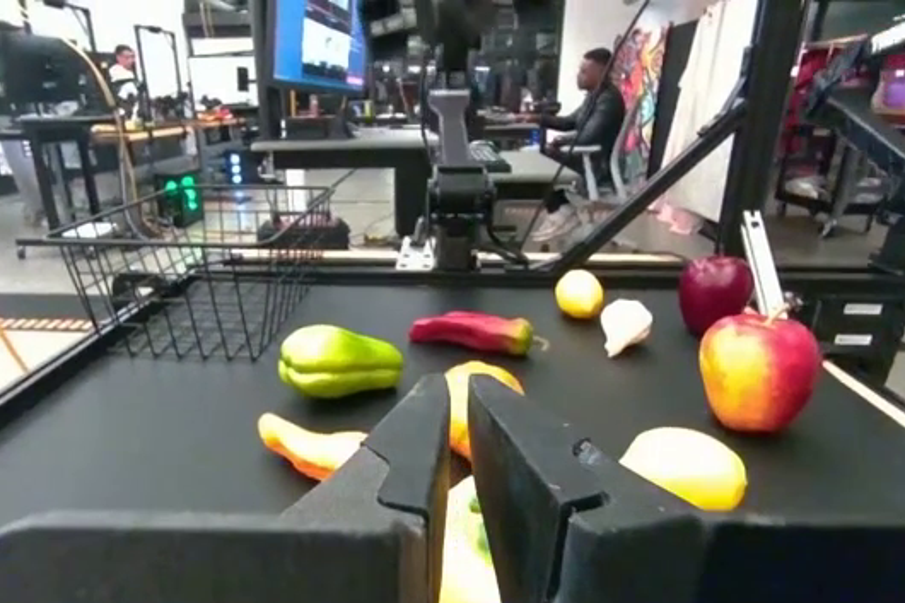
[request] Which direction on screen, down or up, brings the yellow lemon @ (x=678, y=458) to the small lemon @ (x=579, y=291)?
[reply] Up
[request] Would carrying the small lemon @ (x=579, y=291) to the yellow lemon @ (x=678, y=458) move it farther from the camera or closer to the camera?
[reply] Closer
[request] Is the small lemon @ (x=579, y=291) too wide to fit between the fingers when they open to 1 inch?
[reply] Yes
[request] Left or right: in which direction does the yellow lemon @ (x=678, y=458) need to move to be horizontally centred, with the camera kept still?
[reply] Left
